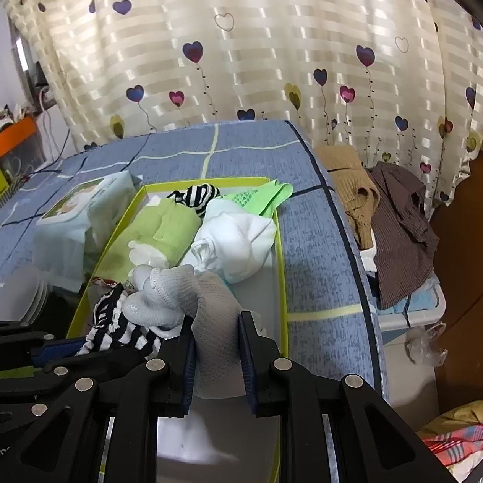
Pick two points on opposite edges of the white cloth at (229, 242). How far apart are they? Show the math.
Physical size ~ 5.7 cm
Edges: (199, 229), (265, 259)
Size in the image = sqrt((265 - 199)**2 + (259 - 229)**2) = 72 px
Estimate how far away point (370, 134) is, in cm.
52.1
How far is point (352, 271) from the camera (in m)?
0.175
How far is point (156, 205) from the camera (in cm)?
21.7
